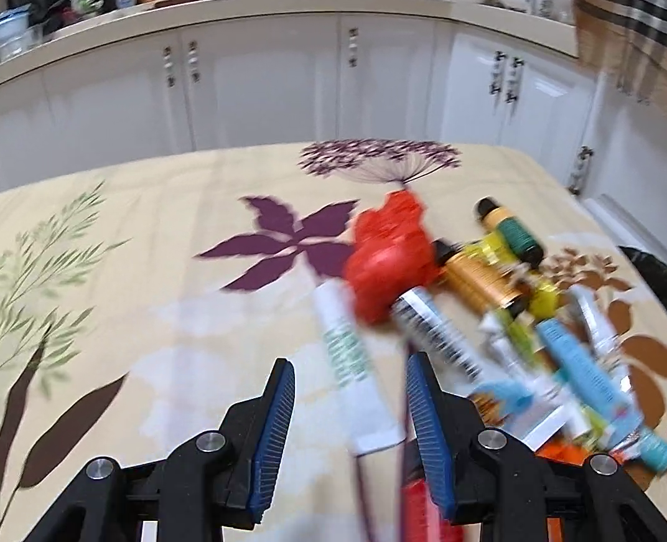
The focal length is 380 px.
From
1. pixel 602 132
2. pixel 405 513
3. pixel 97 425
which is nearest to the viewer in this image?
pixel 405 513

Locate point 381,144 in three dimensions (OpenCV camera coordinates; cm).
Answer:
(5.2, -13.7, 39.7)

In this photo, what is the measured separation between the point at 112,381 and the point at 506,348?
21.3 cm

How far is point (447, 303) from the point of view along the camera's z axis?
0.748 feet

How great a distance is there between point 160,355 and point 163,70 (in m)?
0.97

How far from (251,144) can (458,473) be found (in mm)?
1140

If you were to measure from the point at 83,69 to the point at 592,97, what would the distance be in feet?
4.07

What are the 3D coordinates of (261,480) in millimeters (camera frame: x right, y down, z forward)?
(-16, 44, 72)

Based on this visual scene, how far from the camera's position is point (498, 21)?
0.72 meters

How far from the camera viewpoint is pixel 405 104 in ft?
3.64

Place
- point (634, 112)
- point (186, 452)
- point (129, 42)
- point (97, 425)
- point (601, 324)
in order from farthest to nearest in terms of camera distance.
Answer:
point (129, 42) > point (634, 112) > point (601, 324) > point (97, 425) > point (186, 452)

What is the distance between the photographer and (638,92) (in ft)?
1.30

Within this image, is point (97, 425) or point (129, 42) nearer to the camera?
point (97, 425)

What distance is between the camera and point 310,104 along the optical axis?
105.3 cm

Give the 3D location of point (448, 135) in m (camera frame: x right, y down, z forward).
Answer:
(0.371, -0.439, 1.144)

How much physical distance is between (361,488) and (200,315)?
0.445 ft

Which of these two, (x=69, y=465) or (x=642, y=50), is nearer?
(x=69, y=465)

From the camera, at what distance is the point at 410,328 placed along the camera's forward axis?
18.5cm

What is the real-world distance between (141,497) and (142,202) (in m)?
0.31

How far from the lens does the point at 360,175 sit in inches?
13.71

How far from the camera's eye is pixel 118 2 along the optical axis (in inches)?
42.13

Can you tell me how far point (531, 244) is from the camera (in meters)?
0.24

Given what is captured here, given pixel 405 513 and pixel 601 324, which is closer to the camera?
pixel 405 513
